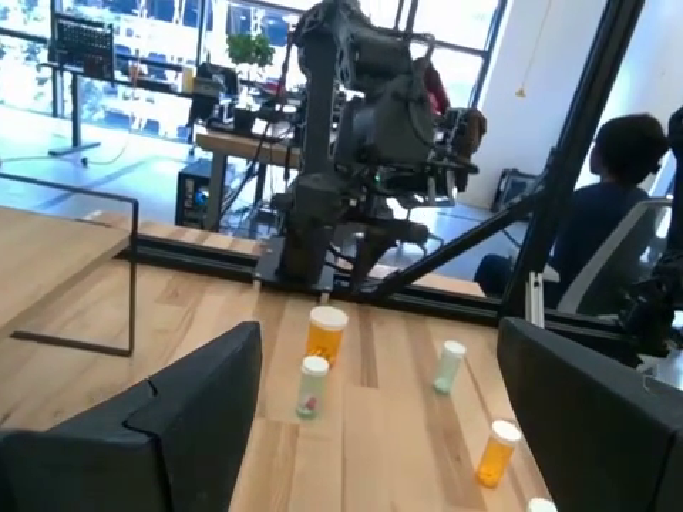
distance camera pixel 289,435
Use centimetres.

Roughly 44.5 cm.

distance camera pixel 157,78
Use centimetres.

Roughly 379.8 cm.

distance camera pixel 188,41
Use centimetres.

Roughly 371.9 cm.

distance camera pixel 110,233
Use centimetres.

Roughly 44.3 cm.

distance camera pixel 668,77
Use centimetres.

Roughly 384.3 cm.

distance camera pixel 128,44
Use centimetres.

Roughly 370.8 cm.

